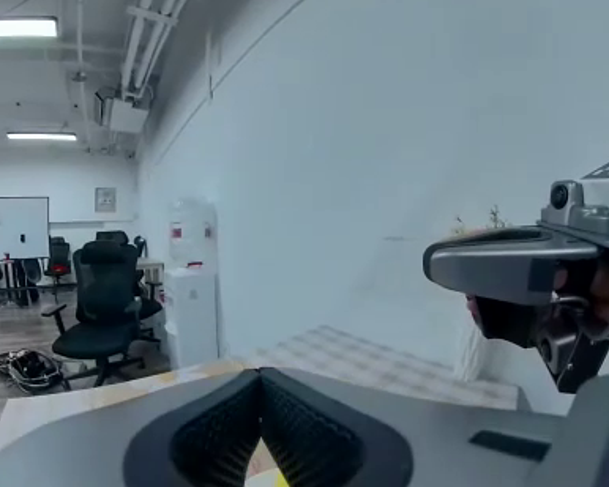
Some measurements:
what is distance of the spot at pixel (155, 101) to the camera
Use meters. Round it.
Somewhere near 2.94 m.
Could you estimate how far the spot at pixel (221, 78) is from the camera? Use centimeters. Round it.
Estimated at 142 cm.
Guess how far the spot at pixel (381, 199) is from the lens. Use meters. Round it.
Maybe 0.70 m.
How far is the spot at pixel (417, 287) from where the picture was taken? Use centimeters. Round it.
It's about 62 cm away.
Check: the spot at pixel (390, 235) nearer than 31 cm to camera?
no
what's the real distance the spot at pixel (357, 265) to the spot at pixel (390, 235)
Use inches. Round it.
Best guess: 6 in.
